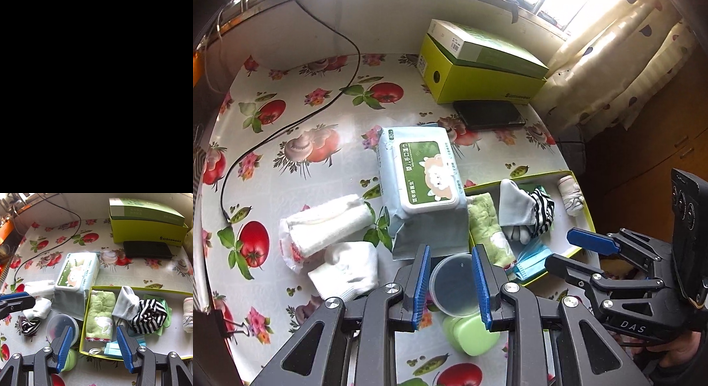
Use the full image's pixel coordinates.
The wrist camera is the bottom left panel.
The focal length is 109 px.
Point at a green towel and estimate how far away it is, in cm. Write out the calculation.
Pixel: (102, 314)
Endpoints: (97, 341), (102, 290)
Size in pixels = √((102 − 97)² + (341 − 290)²) = 51 px
True size ≈ 10.6 cm
Distance from the camera = focal length × true size / size in pixels = 109 × 10.6 / 51 = 22.7 cm
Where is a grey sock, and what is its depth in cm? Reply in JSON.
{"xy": [126, 301], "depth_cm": 19.2}
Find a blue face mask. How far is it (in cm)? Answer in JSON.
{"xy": [112, 348], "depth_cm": 19.0}
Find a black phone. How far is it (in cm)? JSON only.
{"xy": [148, 250], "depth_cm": 28.8}
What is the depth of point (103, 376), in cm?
20.2
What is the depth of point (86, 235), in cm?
39.2
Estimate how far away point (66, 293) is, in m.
0.23
